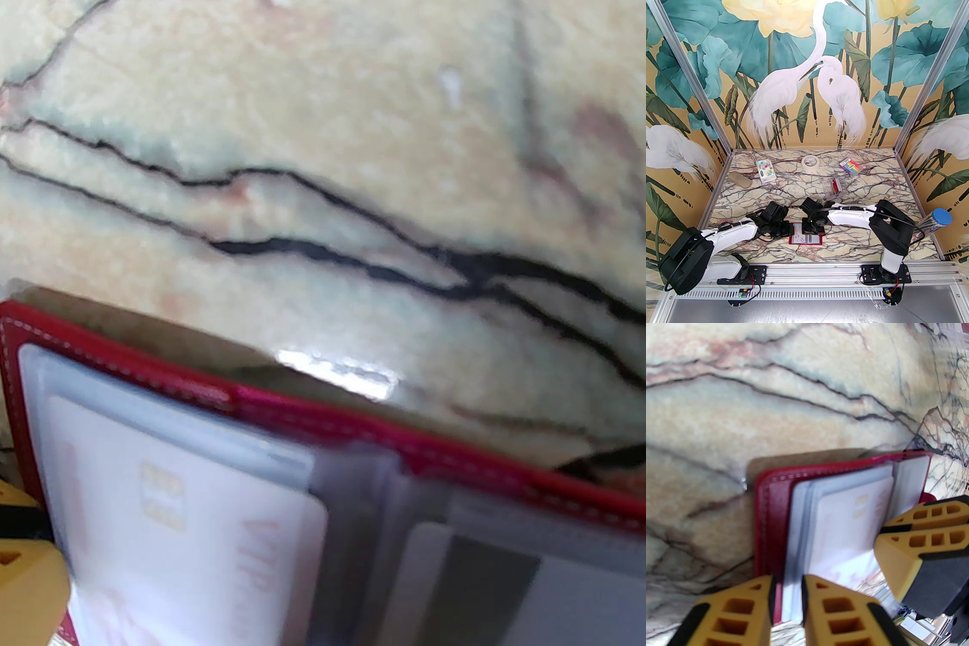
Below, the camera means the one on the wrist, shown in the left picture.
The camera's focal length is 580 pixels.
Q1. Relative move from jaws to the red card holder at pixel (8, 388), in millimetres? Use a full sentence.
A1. The end effector reaches the red card holder at pixel (8, 388) with its fingertips after moving 64 millimeters left, 28 millimeters up and 36 millimeters forward.

